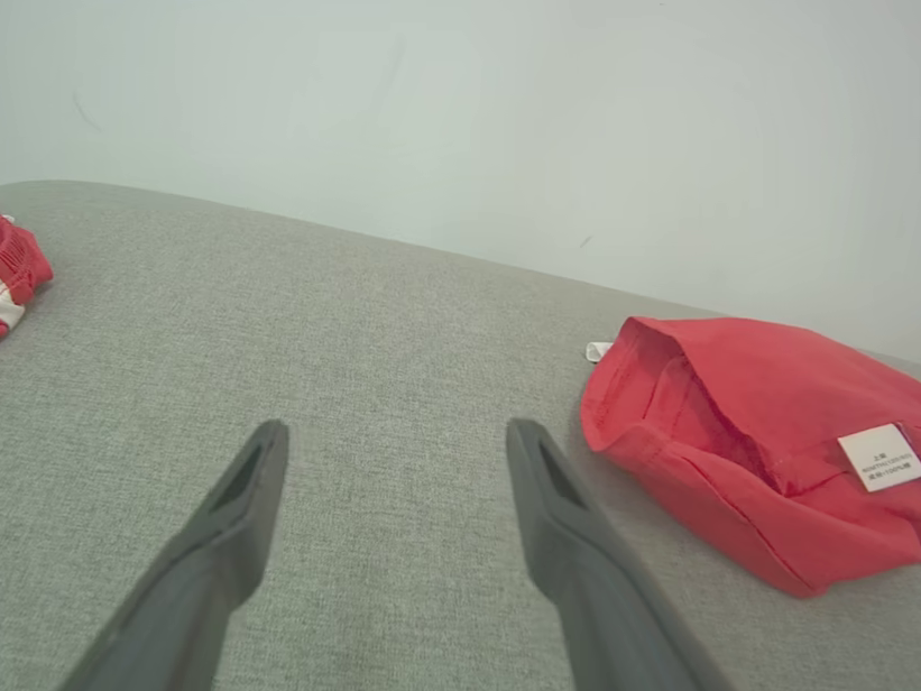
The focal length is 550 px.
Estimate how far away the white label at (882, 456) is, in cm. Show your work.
Real size ≈ 2.9 cm
Opposite edges: (868, 430), (898, 484)
Apparent size = √((898 − 868)² + (484 − 430)²) = 62 px
Distance from the camera = focal length × real size ÷ apparent size = 550 × 2.9 ÷ 62 = 25.7 cm
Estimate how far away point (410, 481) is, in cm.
23.9
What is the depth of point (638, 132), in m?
0.596
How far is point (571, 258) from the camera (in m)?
0.678
